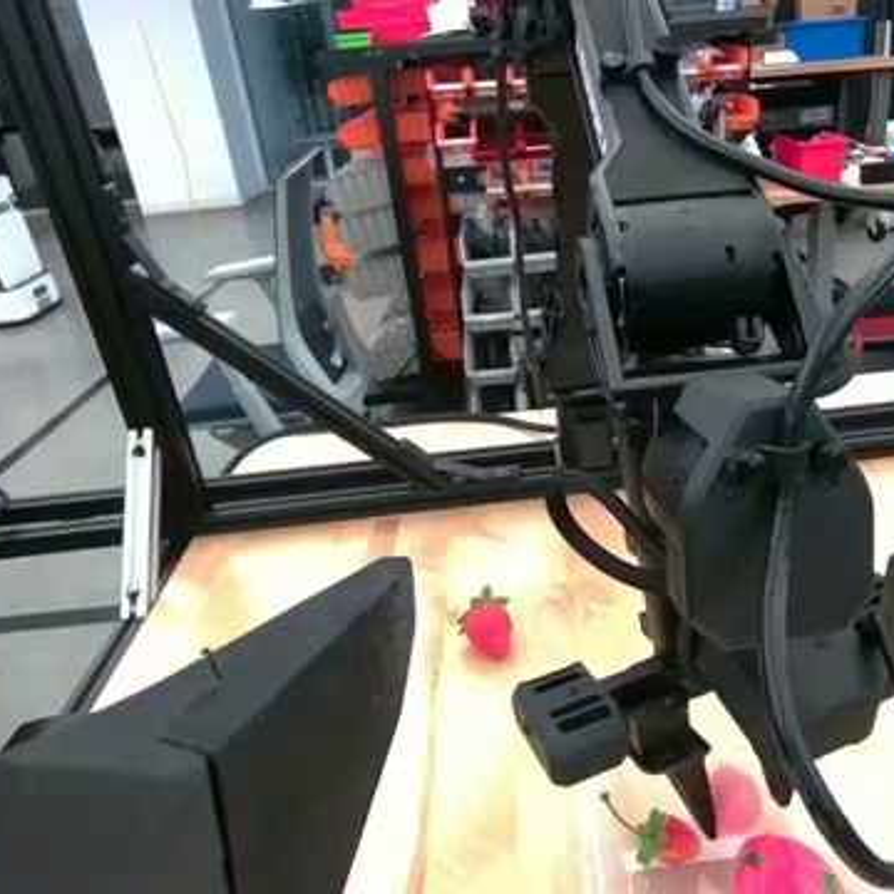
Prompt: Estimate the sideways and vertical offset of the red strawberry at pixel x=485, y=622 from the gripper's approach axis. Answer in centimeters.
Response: 6.7cm left, 23.5cm down

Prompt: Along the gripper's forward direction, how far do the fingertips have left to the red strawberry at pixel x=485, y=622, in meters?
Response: 0.358m

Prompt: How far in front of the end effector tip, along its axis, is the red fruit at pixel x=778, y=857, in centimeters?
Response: 15.9cm

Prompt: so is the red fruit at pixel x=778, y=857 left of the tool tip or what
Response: No

